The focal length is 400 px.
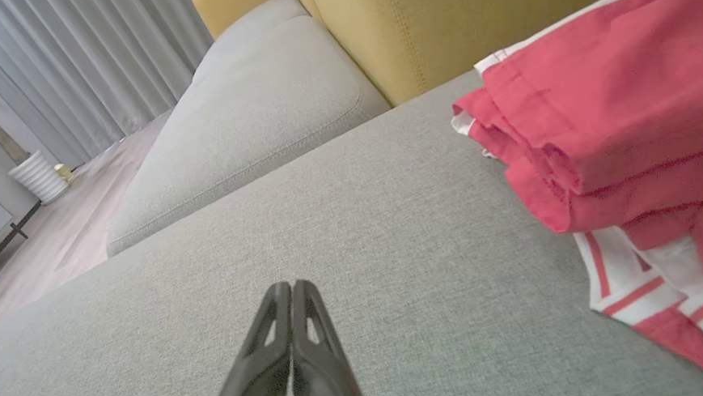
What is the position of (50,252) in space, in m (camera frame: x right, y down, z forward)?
(-1.647, 0.277, 1.942)

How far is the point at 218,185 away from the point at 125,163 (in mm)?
2574

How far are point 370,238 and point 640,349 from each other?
149 millimetres

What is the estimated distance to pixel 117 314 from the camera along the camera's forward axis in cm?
32.6

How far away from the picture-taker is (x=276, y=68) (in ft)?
2.988

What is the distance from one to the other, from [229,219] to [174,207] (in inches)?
11.68

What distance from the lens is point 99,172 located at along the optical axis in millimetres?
2989

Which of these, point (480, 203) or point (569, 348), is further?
point (480, 203)

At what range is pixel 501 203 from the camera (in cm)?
25.1

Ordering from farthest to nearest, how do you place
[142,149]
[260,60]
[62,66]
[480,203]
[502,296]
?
1. [62,66]
2. [142,149]
3. [260,60]
4. [480,203]
5. [502,296]

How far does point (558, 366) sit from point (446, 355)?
0.045 meters

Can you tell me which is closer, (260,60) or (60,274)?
(260,60)

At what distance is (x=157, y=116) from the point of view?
12.059ft

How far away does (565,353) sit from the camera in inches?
6.74

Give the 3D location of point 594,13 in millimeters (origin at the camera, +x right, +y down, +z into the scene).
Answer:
(128, -97, 248)

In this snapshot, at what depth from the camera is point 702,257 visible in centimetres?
16.2

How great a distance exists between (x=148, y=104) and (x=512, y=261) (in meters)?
4.033

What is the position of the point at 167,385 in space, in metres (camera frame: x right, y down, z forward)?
(-0.119, 0.122, 0.232)

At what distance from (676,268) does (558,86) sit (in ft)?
0.310

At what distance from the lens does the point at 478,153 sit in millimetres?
301

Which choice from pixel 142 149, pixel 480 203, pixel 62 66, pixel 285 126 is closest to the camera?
pixel 480 203

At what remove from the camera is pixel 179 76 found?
3.584 m

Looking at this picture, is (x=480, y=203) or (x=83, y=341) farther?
(x=83, y=341)
